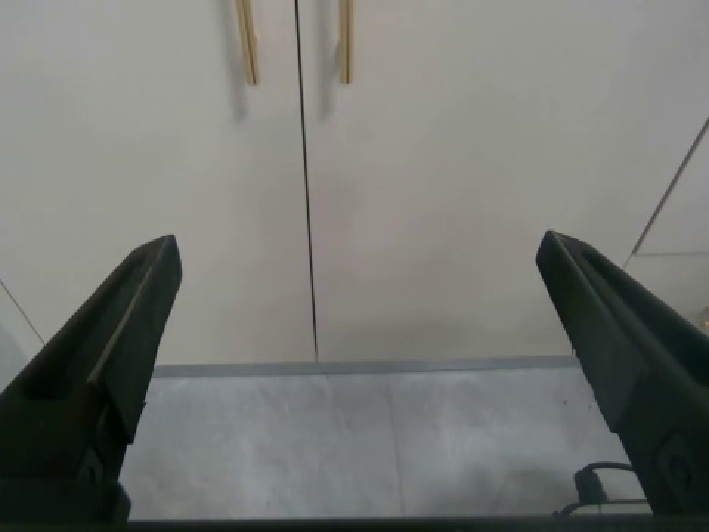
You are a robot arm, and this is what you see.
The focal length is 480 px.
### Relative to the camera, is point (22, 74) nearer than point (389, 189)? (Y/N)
Y

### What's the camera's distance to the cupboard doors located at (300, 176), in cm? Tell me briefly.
Roughly 48.6 cm.

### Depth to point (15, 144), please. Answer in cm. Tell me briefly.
Roughly 43.6 cm.

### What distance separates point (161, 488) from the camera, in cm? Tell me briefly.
It's 66.7 cm away.

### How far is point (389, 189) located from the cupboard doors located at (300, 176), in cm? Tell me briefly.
About 9.4 cm.

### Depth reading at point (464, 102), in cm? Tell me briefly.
That's 44.5 cm.

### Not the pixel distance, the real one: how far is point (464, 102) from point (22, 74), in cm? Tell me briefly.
About 38.7 cm, straight-line.

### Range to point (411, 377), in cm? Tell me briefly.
It's about 80.7 cm away.

